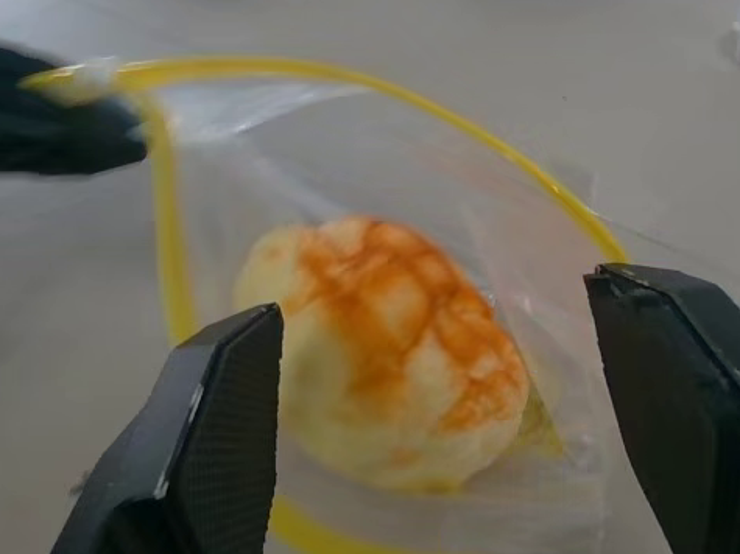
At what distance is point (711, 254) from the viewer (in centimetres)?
25.7

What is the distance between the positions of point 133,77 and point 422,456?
0.115 m

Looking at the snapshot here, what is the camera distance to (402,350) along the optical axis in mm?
142

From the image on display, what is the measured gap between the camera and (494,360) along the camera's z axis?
152 millimetres

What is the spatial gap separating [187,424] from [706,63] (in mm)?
409

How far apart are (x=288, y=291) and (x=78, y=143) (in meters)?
0.064

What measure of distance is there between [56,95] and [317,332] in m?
0.084

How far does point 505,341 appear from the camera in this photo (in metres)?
0.158

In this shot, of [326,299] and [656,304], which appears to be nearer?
[656,304]

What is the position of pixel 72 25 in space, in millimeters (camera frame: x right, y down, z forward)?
(-195, -165, 395)

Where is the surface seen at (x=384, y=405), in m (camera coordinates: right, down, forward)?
(0.003, 0.029, 0.141)

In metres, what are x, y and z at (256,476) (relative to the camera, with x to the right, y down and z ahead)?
(-0.015, 0.027, 0.083)

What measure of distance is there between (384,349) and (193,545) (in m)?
0.082

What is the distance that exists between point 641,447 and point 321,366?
0.079m

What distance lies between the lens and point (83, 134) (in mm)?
149

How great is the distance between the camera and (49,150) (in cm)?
15.2

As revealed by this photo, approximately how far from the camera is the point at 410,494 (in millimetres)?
173

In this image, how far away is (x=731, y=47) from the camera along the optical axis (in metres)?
0.385

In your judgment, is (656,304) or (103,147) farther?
(103,147)

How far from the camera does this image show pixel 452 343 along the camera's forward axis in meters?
0.147
